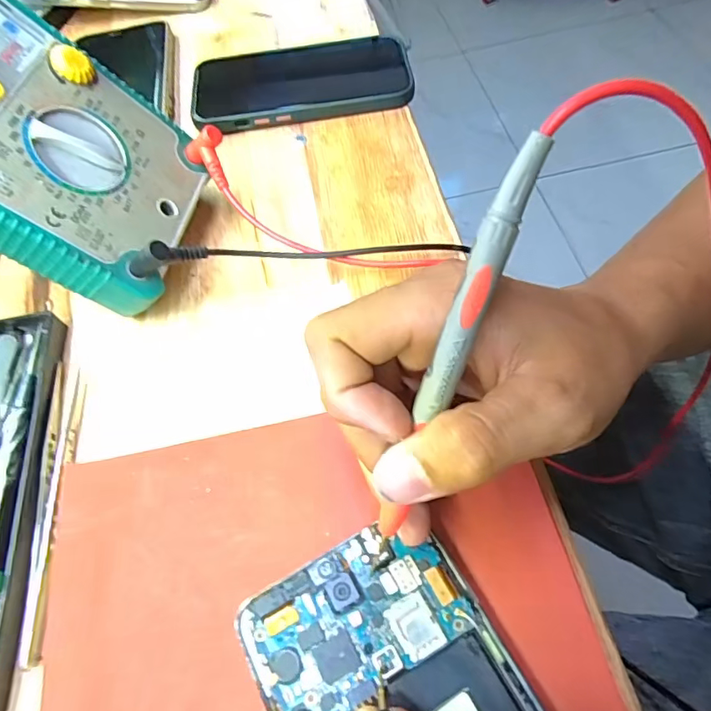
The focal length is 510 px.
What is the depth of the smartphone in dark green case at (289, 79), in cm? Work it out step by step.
Endpoints: (191, 100), (411, 68)
Physical span ~ 15.3 cm
Span in pixels = sqrt((411 - 191)**2 + (100 - 68)**2) = 222 px
Distance from the camera = focal length * physical span / span in pixels = 510 * 15.3 / 222 = 35.1 cm
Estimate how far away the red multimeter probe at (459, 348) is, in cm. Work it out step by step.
Endpoints: (539, 130), (379, 529)
Physical span ~ 13.2 cm
Span in pixels = sqrt((539 - 379)**2 + (529 - 130)**2) = 430 px
Distance from the camera = focal length * physical span / span in pixels = 510 * 13.2 / 430 = 15.7 cm
